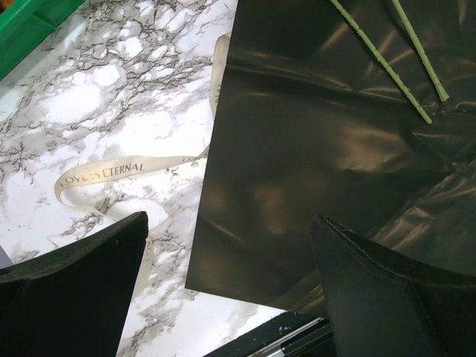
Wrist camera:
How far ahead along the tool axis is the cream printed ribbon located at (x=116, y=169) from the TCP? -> 15.5 cm in the pointing direction.
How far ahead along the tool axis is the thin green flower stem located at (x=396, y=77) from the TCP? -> 19.9 cm in the pointing direction.
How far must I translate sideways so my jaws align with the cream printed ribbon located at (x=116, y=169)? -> That's 14.2 cm to the left.
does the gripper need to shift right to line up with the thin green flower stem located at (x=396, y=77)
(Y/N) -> Y.
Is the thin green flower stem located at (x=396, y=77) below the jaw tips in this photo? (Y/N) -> N.
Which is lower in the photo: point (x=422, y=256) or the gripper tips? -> In the photo, point (x=422, y=256) appears lower than the gripper tips.
